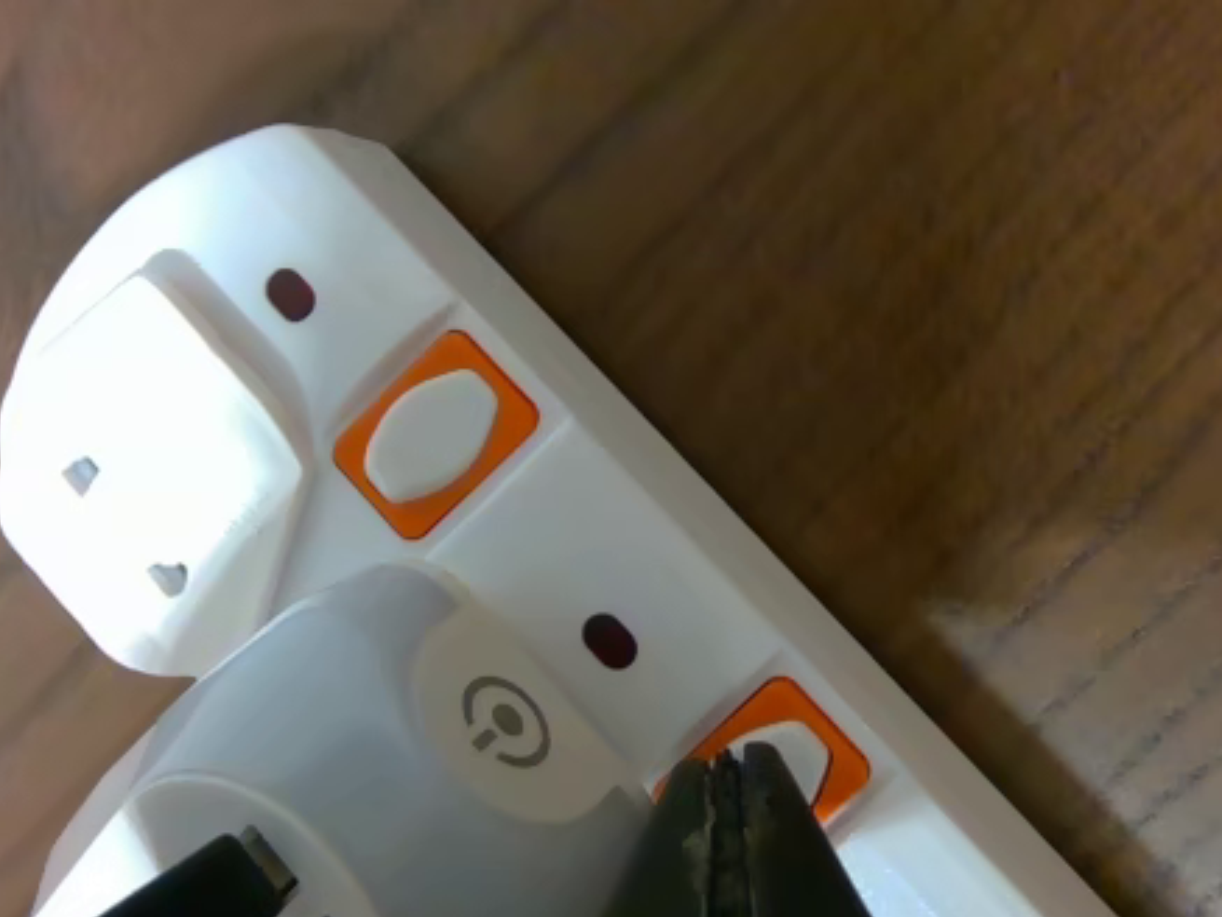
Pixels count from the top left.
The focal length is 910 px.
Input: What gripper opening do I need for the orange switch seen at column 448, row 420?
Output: Roughly 0.8 inches.
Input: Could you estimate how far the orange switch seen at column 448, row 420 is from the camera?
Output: I'd estimate 4.0 inches.
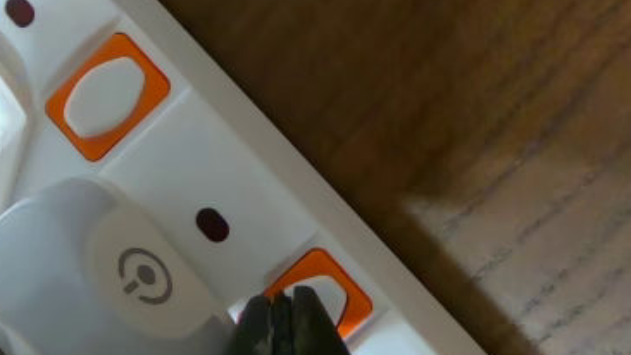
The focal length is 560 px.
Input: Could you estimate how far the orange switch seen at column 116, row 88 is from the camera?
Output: I'd estimate 4.1 inches.
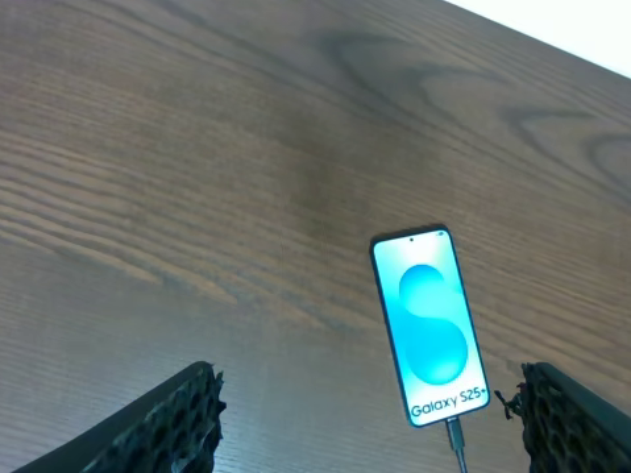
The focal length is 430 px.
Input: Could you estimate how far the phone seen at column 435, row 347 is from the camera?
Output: I'd estimate 14.2 inches.
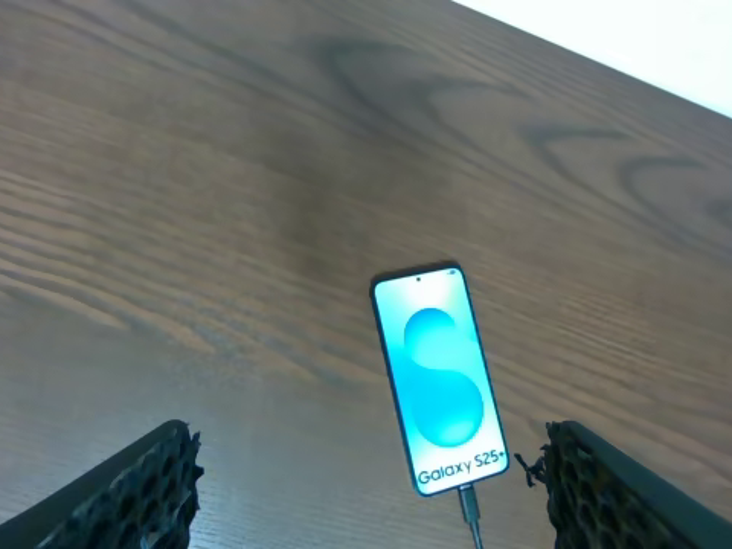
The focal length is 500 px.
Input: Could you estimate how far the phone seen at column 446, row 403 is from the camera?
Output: I'd estimate 14.2 inches.
